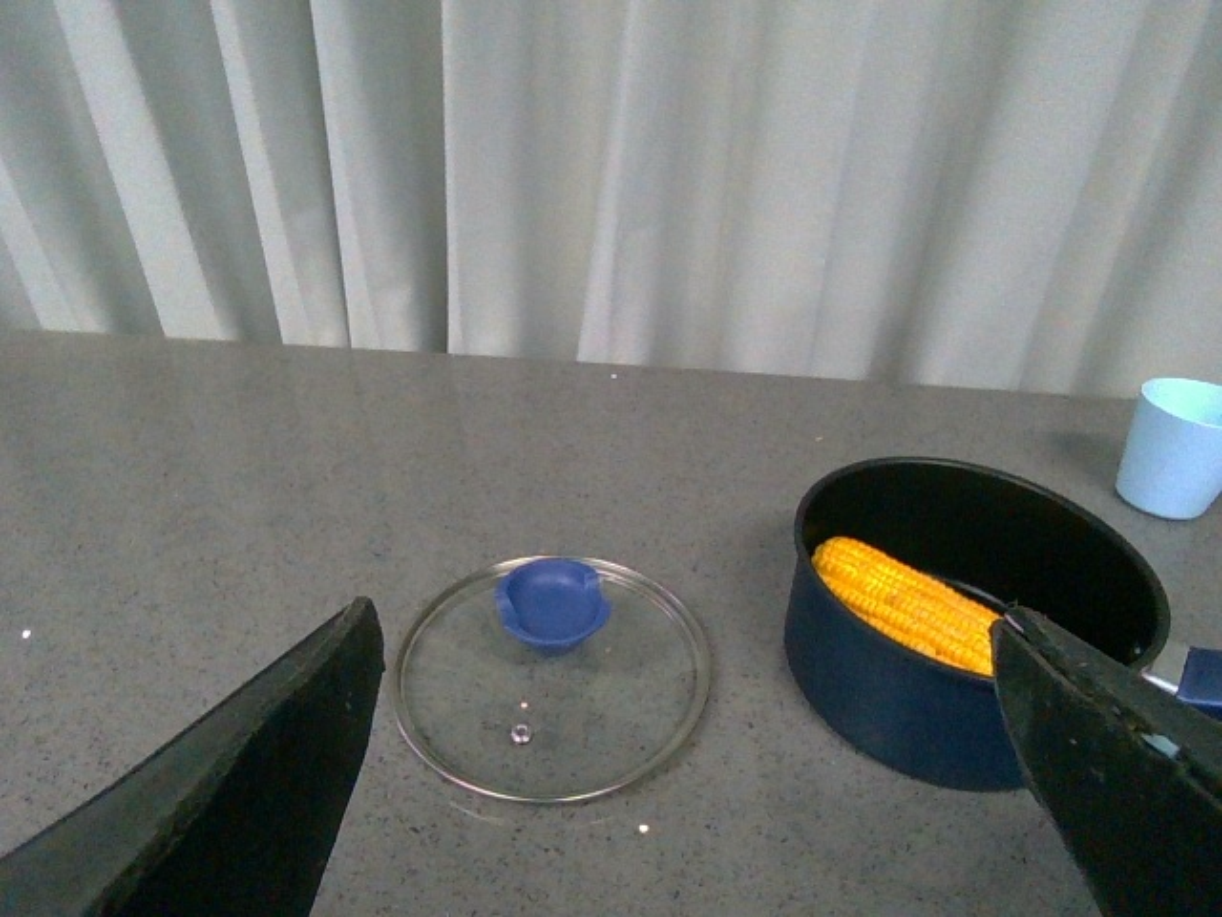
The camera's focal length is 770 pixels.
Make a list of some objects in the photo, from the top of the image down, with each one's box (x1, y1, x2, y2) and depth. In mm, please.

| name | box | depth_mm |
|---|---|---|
| white curtain | [0, 0, 1222, 395] | 618 |
| light blue cup | [1117, 378, 1222, 520] | 522 |
| dark blue pot | [785, 458, 1170, 791] | 433 |
| yellow corn cob | [811, 537, 999, 676] | 381 |
| pot lid | [393, 558, 712, 802] | 383 |

